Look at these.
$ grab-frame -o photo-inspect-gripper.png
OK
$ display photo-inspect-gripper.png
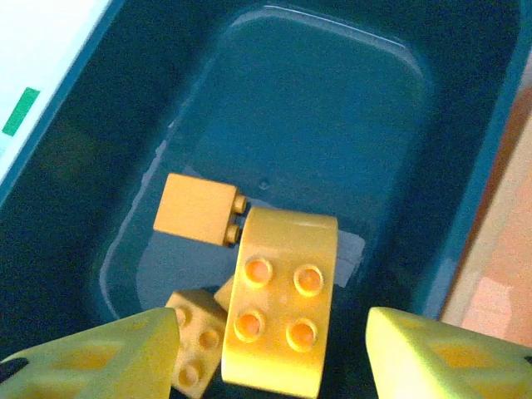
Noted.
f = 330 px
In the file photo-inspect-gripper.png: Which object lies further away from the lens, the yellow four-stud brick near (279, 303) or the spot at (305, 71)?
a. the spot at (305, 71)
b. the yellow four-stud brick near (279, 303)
a.
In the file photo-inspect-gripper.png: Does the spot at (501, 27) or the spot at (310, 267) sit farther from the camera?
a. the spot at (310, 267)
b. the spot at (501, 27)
b.
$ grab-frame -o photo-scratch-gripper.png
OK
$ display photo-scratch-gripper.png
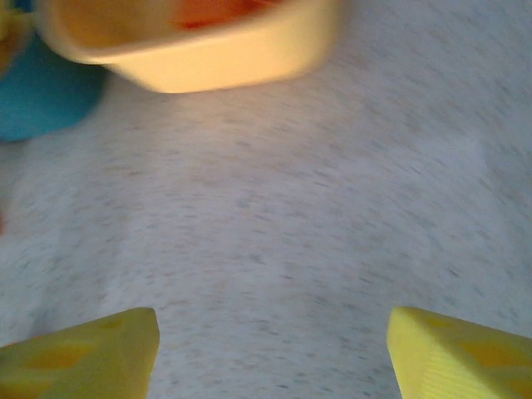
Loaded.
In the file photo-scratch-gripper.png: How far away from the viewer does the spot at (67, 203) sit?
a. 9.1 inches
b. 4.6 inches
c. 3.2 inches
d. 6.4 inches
a.
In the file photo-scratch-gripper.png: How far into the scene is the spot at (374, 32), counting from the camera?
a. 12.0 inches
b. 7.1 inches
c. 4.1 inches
b.
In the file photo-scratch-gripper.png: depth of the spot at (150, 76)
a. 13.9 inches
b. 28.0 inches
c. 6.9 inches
c.
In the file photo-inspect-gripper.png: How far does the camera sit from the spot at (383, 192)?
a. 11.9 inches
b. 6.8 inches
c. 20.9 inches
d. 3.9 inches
b.
